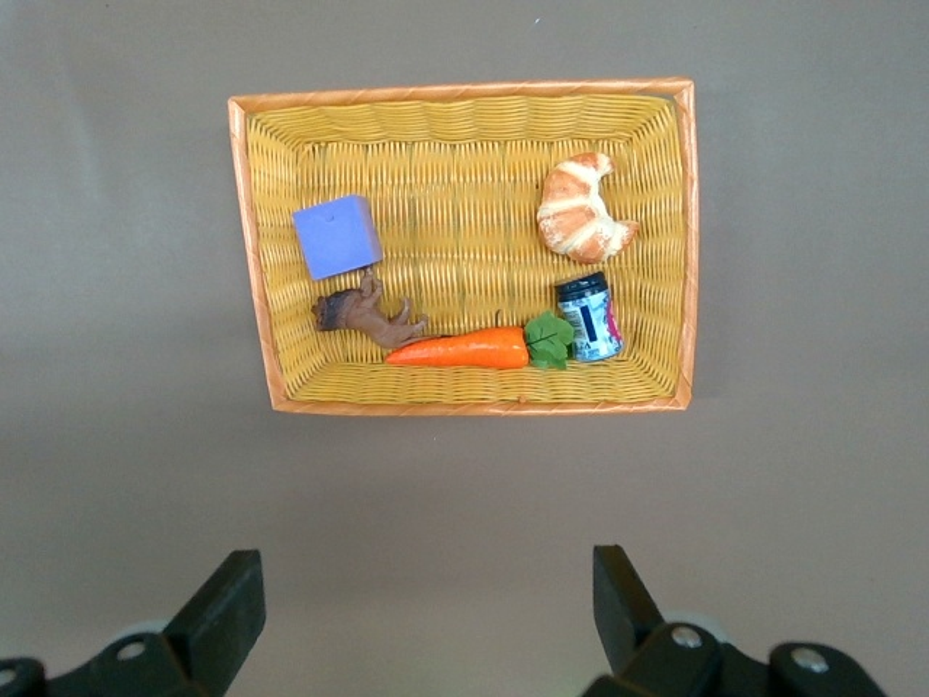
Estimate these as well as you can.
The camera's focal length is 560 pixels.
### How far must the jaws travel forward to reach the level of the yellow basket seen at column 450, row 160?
About 39.2 centimetres.

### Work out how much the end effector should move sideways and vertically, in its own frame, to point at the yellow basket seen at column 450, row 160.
0.2 centimetres left / 19.6 centimetres up.

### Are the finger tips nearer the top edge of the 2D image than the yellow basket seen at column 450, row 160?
No.

